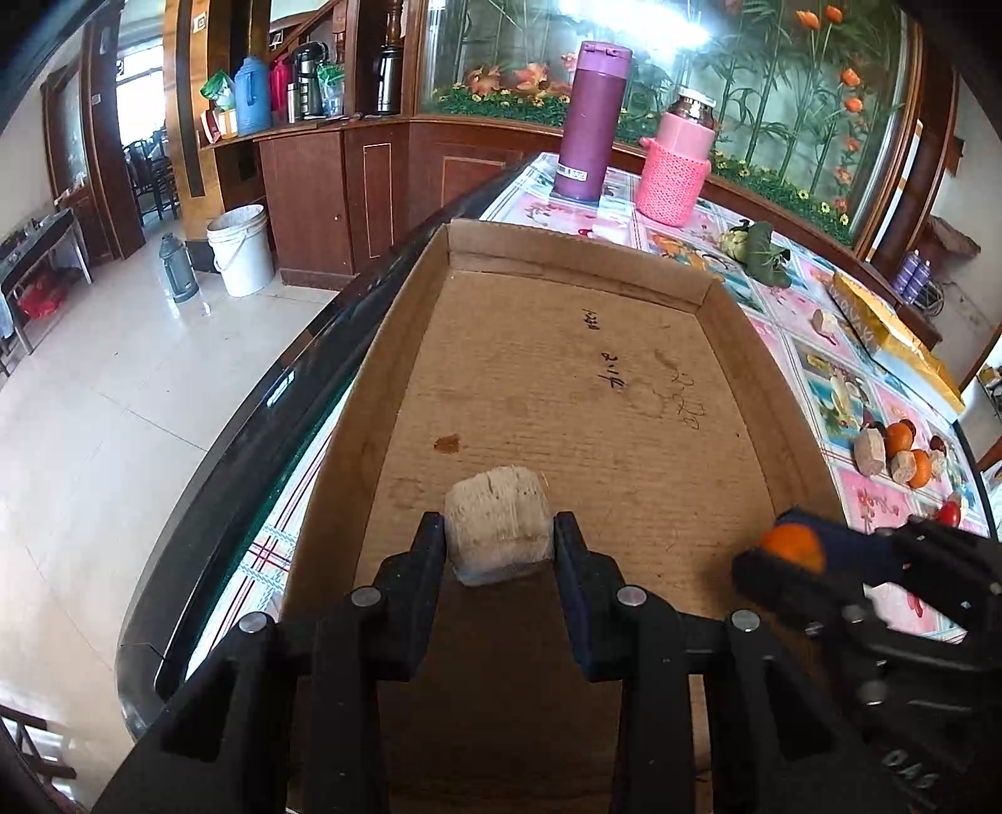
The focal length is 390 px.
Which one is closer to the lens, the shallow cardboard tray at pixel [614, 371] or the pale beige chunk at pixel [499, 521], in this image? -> pale beige chunk
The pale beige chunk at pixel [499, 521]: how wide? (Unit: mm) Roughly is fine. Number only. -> 31
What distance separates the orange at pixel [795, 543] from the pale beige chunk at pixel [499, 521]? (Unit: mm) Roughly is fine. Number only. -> 108
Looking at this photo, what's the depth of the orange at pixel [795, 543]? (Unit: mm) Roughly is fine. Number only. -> 103
